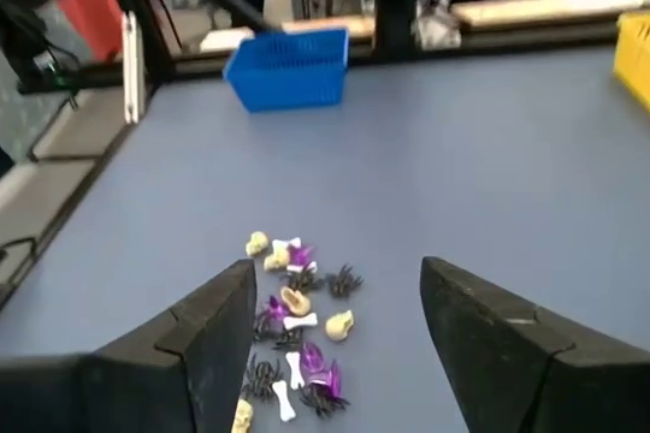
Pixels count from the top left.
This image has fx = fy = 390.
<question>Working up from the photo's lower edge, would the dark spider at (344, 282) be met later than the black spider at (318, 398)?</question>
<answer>Yes.</answer>
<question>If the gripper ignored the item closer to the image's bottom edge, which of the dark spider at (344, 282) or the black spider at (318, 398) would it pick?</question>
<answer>The dark spider.</answer>
